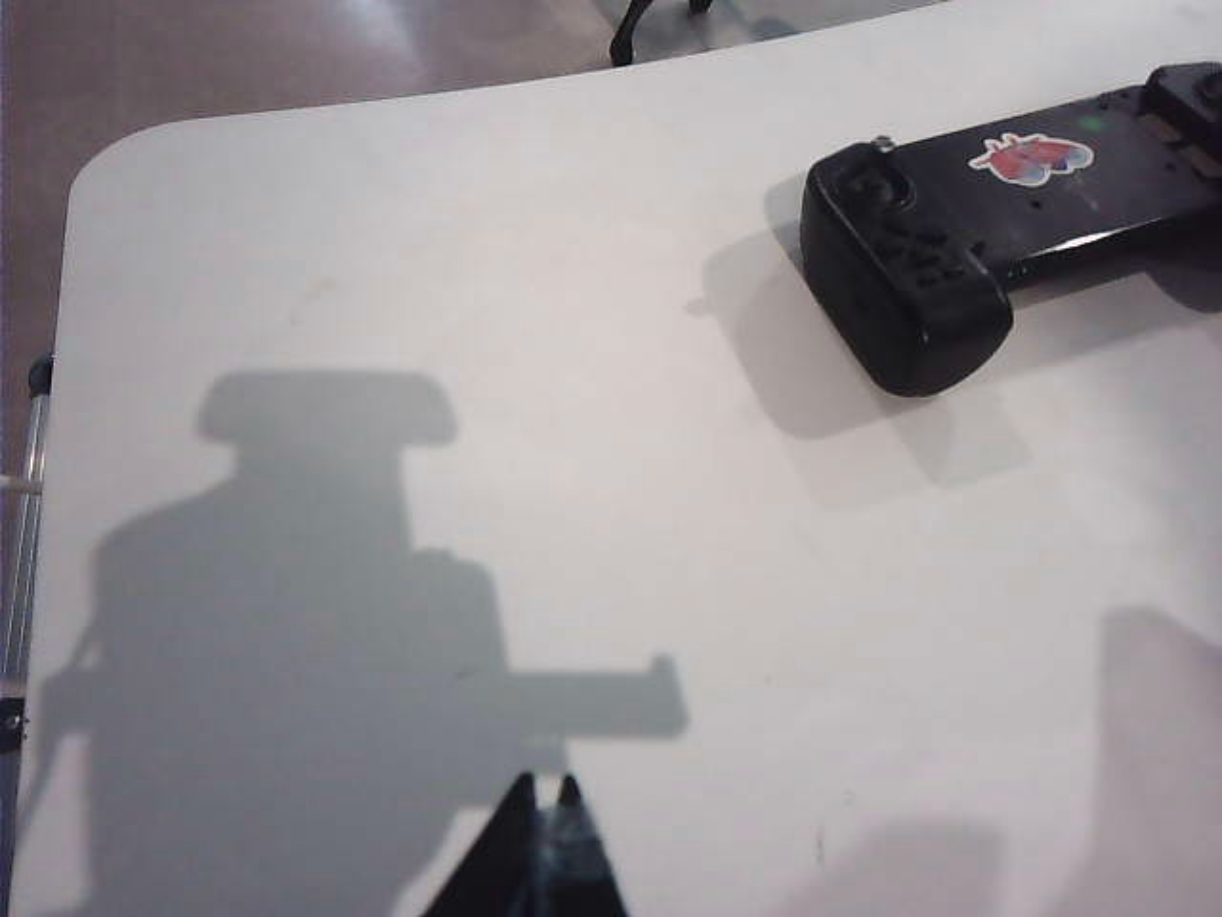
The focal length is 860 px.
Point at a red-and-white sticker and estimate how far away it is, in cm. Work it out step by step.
Location: (1030, 155)
Edges: (985, 150), (1080, 170)
Size in the image = sqrt((1080 - 985)**2 + (170 - 150)**2) = 97 px
Real size ~ 3.8 cm
Depth = focal length * real size / size in the image = 860 * 3.8 / 97 = 33.7 cm
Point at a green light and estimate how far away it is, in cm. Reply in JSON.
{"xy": [1089, 125], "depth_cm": 37.1}
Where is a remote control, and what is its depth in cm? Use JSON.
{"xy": [993, 218], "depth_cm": 33.8}
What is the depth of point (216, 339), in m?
0.352
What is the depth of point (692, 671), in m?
0.269
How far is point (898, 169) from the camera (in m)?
0.343
